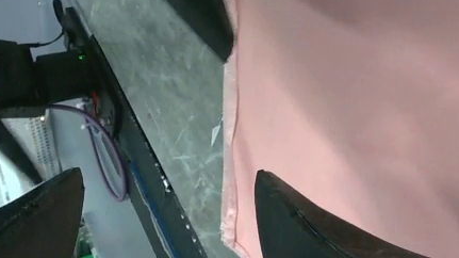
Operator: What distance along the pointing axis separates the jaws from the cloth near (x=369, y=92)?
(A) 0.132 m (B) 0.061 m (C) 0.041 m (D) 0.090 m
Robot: (C)
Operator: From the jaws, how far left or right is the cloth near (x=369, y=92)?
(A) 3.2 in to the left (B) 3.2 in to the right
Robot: (B)
